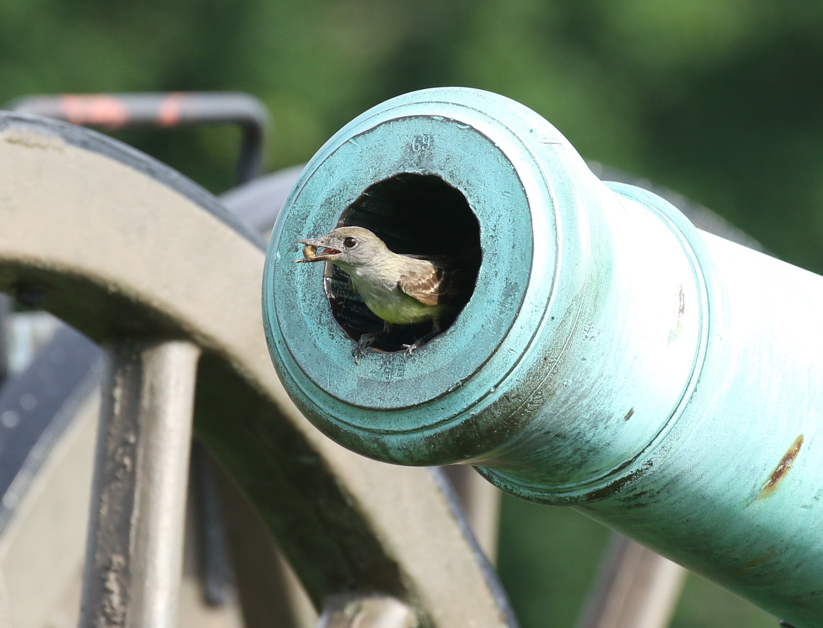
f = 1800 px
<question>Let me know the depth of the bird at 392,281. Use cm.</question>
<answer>114.7 cm</answer>
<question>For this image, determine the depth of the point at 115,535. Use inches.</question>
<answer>55.1 in</answer>
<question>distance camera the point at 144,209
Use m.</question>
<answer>1.380 m</answer>
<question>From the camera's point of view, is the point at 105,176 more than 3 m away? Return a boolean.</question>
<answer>False</answer>
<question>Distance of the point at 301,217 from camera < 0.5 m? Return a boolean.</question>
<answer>False</answer>
